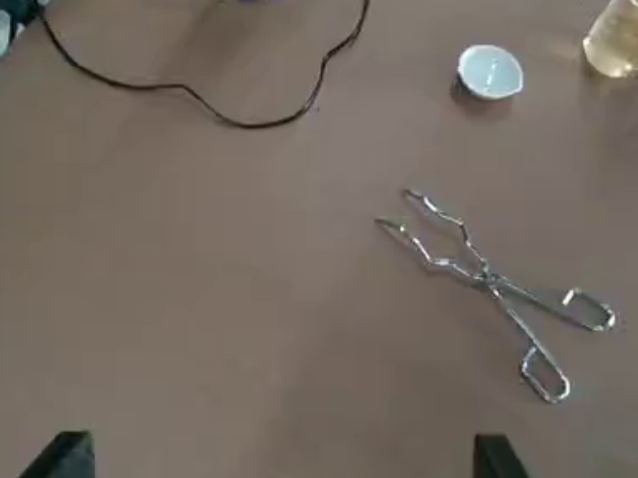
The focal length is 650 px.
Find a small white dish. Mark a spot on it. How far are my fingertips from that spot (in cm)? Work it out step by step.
Where the fingertips would meet: pixel (289, 443), depth ≈ 15.6 cm
Small white dish: pixel (492, 75), depth ≈ 65.7 cm
Forward = object depth - fingertip depth = 65.7 - 15.6 = 50.1 cm
Right of the fingertips ≈ 18.1 cm
Down from the fingertips ≈ -21.4 cm
Total distance = √(forward² + right² + down²) = √(50.1² + 18.1² + (-21.4)²) = 57.4 cm
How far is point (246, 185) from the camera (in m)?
0.603
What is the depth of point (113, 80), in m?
0.630
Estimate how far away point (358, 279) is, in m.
0.580
